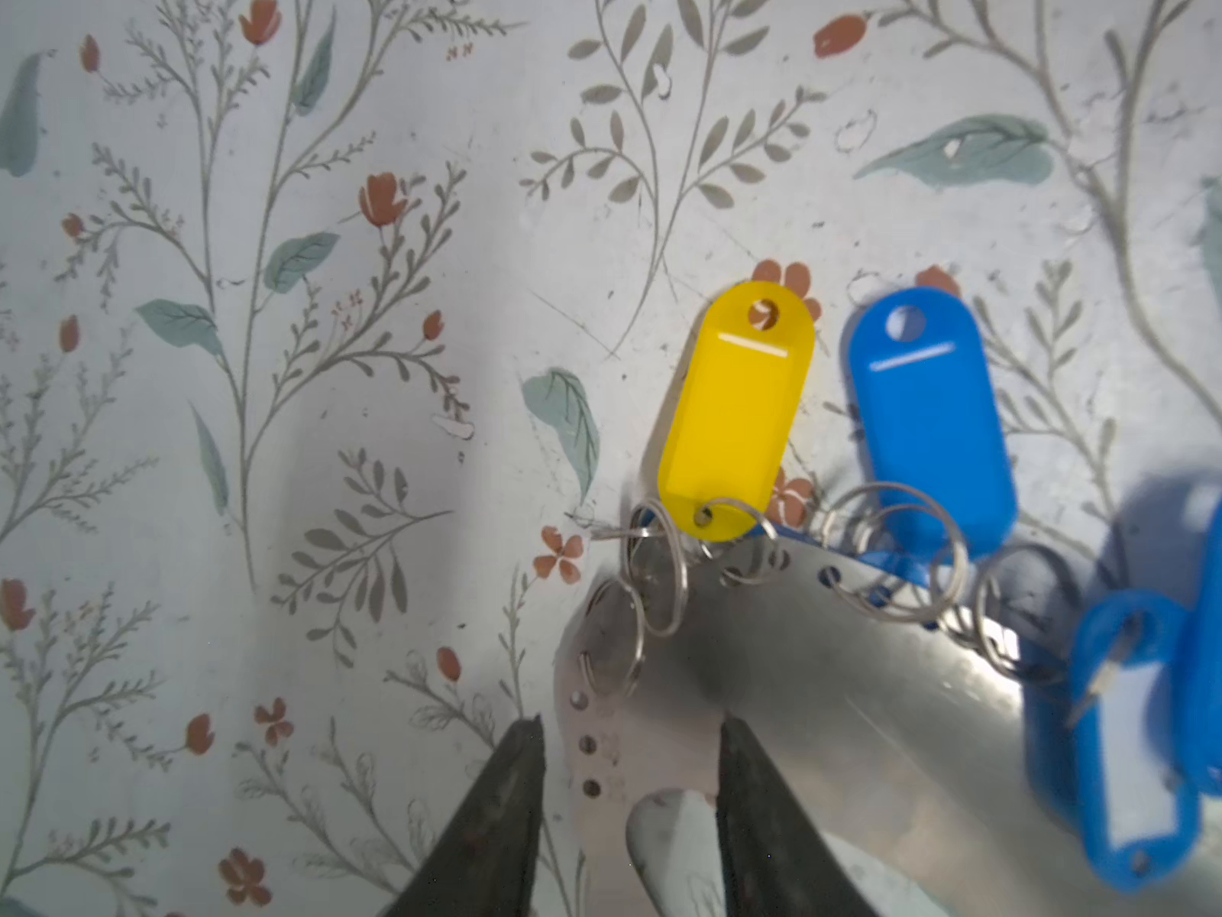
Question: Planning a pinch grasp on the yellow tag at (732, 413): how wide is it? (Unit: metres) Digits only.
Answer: 0.023

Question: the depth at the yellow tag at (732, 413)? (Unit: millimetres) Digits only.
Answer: 102

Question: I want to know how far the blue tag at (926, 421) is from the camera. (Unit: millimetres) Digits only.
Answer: 95

